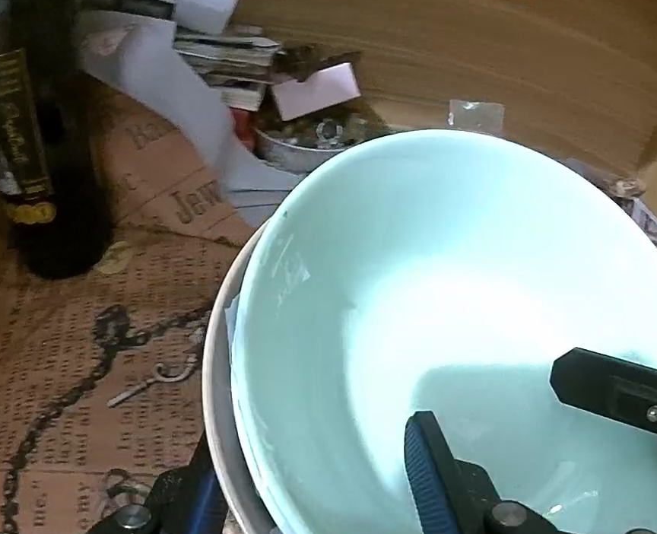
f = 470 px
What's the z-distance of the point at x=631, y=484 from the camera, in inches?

4.7 inches

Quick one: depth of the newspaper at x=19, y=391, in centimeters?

20.9 centimeters

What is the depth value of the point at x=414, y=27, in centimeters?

42.7 centimeters

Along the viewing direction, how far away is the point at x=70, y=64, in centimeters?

22.2 centimeters

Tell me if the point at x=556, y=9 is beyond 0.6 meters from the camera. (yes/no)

No

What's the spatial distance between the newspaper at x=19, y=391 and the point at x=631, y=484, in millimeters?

287 millimeters

